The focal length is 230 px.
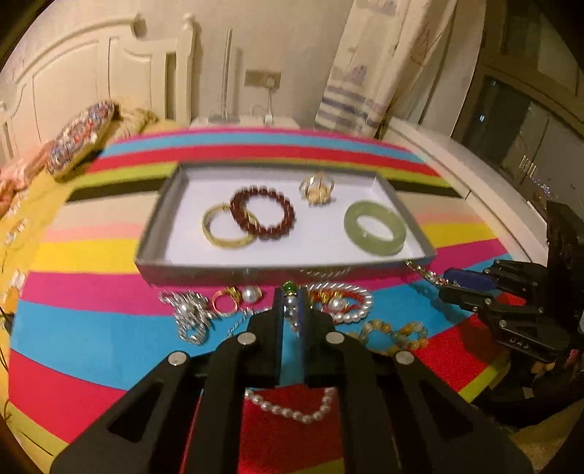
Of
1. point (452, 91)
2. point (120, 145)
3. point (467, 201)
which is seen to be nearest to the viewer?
point (120, 145)

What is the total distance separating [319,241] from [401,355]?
0.178m

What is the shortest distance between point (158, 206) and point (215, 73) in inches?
39.50

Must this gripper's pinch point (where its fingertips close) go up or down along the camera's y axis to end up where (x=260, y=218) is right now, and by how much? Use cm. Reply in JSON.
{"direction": "up", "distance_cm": 5.8}

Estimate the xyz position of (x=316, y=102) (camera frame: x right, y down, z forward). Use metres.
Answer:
(0.138, -0.736, 1.043)

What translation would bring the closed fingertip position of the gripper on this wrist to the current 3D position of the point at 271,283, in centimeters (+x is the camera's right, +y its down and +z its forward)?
(-1.6, 0.2, 5.7)

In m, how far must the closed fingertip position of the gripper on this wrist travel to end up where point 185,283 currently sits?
0.098

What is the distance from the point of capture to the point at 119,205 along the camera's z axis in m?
0.232

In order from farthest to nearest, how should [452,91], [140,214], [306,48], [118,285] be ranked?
[306,48] → [452,91] → [140,214] → [118,285]

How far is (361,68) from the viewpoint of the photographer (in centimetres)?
66.0

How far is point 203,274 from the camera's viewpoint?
0.538 ft

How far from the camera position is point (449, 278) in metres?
0.183

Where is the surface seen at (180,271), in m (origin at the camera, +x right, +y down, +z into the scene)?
(-0.086, 0.025, 0.159)

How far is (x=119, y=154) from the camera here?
330 millimetres

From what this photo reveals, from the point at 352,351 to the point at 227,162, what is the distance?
0.272 m

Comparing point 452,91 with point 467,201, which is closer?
point 467,201

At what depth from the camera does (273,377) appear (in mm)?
61

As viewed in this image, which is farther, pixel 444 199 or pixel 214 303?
pixel 444 199

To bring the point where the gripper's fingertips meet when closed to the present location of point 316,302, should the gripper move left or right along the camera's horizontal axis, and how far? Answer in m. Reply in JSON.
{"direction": "right", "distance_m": 0.022}

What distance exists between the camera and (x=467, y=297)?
0.147m

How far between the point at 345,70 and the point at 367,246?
2.684ft

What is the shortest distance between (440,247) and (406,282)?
0.362 ft

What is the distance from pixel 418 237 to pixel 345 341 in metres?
0.215

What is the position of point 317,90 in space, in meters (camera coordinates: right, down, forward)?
(0.137, -0.787, 0.991)

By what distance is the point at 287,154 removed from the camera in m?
0.384

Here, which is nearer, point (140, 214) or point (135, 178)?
point (140, 214)

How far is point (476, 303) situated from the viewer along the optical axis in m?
0.138
